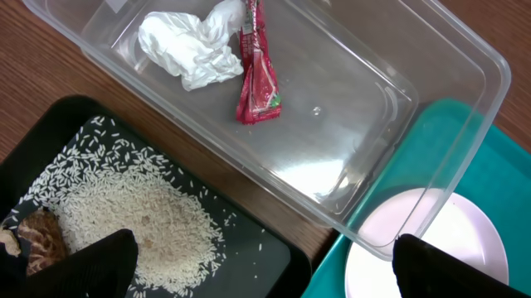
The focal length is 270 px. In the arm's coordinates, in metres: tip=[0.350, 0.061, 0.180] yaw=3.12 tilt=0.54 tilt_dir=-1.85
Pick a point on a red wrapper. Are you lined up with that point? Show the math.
Red wrapper: pixel (259, 106)
Going straight down, the gripper lands at: (237, 194)
Gap right in the picture ≈ 0.016 m
Gap up in the picture ≈ 0.083 m
Picture right, in the arm's axes = (cos(yaw), sin(yaw)) = (cos(3.12), sin(3.12)) = (-1.000, 0.022)
Picture up, in the arm's axes = (-sin(yaw), cos(yaw)) = (-0.022, -1.000)
Move = gap right × picture right + gap up × picture up = 0.016 × (-1.000, 0.022) + 0.083 × (-0.022, -1.000) = (-0.018, -0.083) m
New position = tip + move = (0.350, 0.061) + (-0.018, -0.083) = (0.332, -0.022) m
Length of the move = √((-0.018)² + (-0.083)²) = 0.085 m
Lined up (within 0.02 m)? 0.085 ≥ 0.02, so no
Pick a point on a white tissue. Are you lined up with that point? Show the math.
White tissue: pixel (183, 41)
Going straight down, the gripper lands at: (237, 194)
Gap right in the picture ≈ -0.050 m
Gap up in the picture ≈ 0.130 m
Picture right, in the arm's axes = (cos(yaw), sin(yaw)) = (cos(3.12), sin(3.12)) = (-1.000, 0.022)
Picture up, in the arm's axes = (-sin(yaw), cos(yaw)) = (-0.022, -1.000)
Move = gap right × picture right + gap up × picture up = -0.050 × (-1.000, 0.022) + 0.130 × (-0.022, -1.000) = (0.047, -0.131) m
New position = tip + move = (0.350, 0.061) + (0.047, -0.131) = (0.397, -0.070) m
Length of the move = √(0.047² + (-0.131)²) = 0.139 m
Lined up (within 0.02 m)? 0.139 ≥ 0.02, so no
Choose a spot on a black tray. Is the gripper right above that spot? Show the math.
Black tray: pixel (279, 264)
Going straight down, the gripper lands at: (237, 194)
Gap right in the picture ≈ 0.044 m
Gap up in the picture ≈ -0.073 m
Picture right, in the arm's axes = (cos(yaw), sin(yaw)) = (cos(3.12), sin(3.12)) = (-1.000, 0.022)
Picture up, in the arm's axes = (-sin(yaw), cos(yaw)) = (-0.022, -1.000)
Move = gap right × picture right + gap up × picture up = 0.044 × (-1.000, 0.022) + (-0.073) × (-0.022, -1.000) = (-0.042, 0.074) m
New position = tip + move = (0.350, 0.061) + (-0.042, 0.074) = (0.308, 0.135) m
Length of the move = √((-0.042)² + 0.074²) = 0.085 m
Lined up (within 0.02 m)? 0.085 ≥ 0.02, so no
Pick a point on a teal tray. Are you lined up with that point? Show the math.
Teal tray: pixel (494, 183)
Going straight down, the gripper lands at: (237, 194)
Gap right in the picture ≈ 0.305 m
Gap up in the picture ≈ 0.012 m
Picture right, in the arm's axes = (cos(yaw), sin(yaw)) = (cos(3.12), sin(3.12)) = (-1.000, 0.022)
Picture up, in the arm's axes = (-sin(yaw), cos(yaw)) = (-0.022, -1.000)
Move = gap right × picture right + gap up × picture up = 0.305 × (-1.000, 0.022) + 0.012 × (-0.022, -1.000) = (-0.305, -0.005) m
New position = tip + move = (0.350, 0.061) + (-0.305, -0.005) = (0.045, 0.056) m
Length of the move = √((-0.305)² + (-0.005)²) = 0.305 m
Lined up (within 0.02 m)? 0.305 ≥ 0.02, so no
